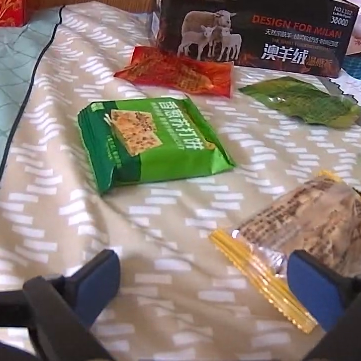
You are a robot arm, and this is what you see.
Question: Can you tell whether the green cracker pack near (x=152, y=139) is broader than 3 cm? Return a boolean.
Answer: true

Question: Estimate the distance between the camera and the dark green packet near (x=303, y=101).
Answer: about 29.2 cm

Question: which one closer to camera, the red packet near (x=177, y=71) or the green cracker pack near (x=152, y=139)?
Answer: the green cracker pack

